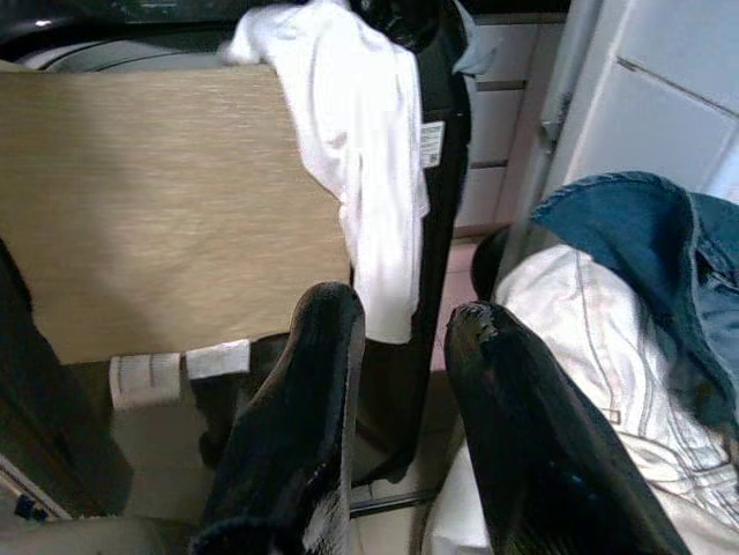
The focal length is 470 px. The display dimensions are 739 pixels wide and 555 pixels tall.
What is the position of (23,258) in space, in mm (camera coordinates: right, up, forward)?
(-329, 13, 432)

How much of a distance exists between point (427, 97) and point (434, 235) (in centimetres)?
17.1

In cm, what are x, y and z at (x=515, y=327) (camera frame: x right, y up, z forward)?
(2.5, -1.0, 8.2)

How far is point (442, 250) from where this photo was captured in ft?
1.949

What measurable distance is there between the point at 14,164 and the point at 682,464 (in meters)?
0.564

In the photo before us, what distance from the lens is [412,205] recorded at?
1.472ft

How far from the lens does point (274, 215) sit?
45.8 centimetres

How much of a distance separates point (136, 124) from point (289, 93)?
0.131 metres

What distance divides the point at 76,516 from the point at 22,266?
1.642 feet

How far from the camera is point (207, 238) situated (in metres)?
0.454

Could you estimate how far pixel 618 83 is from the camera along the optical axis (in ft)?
1.222

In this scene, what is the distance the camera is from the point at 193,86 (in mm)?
384

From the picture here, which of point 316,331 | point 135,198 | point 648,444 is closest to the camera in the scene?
point 316,331

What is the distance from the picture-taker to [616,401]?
309 mm

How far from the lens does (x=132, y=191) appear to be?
41.6 centimetres

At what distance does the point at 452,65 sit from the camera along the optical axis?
18.14 inches

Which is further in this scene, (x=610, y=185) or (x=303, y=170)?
(x=303, y=170)

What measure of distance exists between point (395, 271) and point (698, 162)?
0.848 feet

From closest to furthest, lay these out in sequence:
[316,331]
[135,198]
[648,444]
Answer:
[316,331]
[648,444]
[135,198]

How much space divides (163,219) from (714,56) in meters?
0.446

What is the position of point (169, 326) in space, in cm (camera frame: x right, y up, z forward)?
(-22.0, -5.9, 50.0)

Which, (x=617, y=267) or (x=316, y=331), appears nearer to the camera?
(x=316, y=331)
